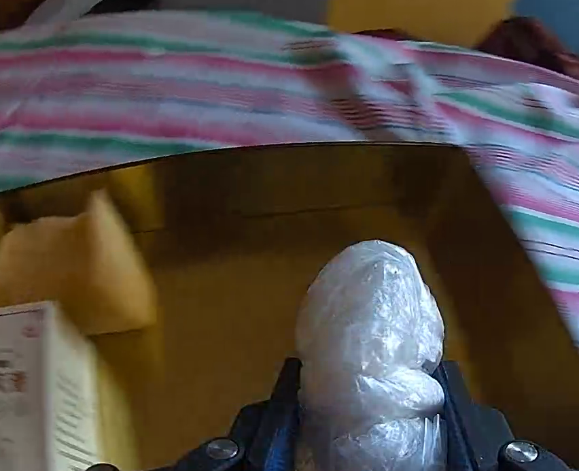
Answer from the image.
| proximity winner the surface at (99, 176) vs the surface at (362, 284) | the surface at (362, 284) |
| proximity winner the surface at (204, 94) vs the surface at (107, 450) | the surface at (107, 450) |
| proximity winner the surface at (377, 469) vs the surface at (524, 96) | the surface at (377, 469) |
| the surface at (563, 229) camera range | 26.6 cm |
| the surface at (204, 94) to the surface at (377, 469) dist | 30.0 cm |
